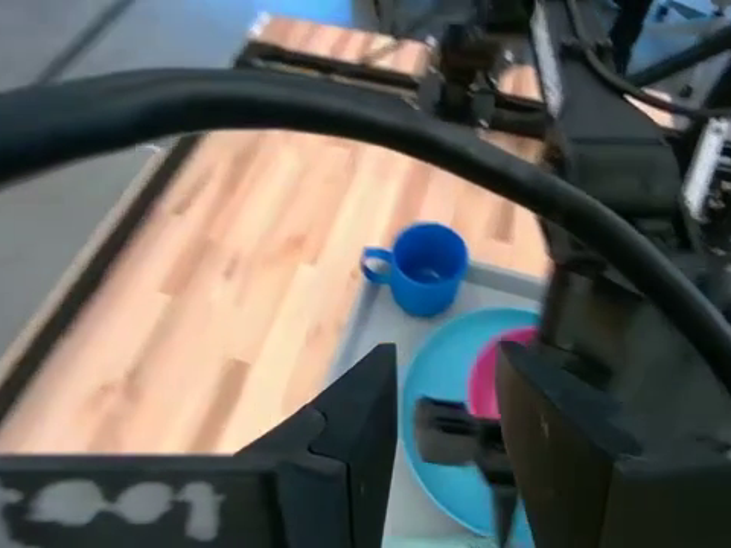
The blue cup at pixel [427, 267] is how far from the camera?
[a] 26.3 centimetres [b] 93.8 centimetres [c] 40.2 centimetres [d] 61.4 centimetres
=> [d]
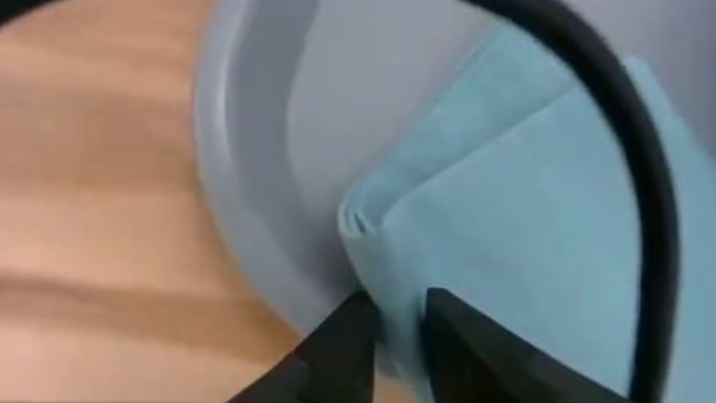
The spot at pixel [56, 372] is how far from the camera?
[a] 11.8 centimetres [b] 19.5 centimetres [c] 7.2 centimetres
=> [a]
